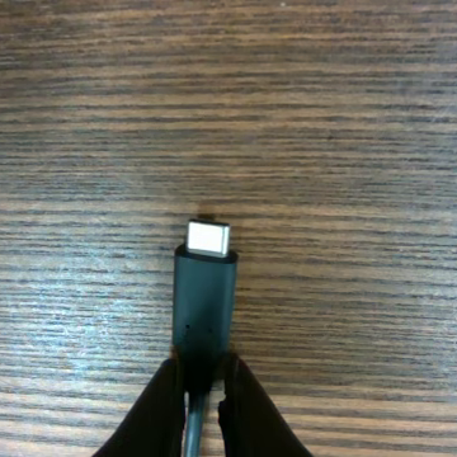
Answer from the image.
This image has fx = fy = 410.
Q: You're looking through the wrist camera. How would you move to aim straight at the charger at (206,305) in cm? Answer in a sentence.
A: I'd say 0.0cm to the right and 2.1cm up.
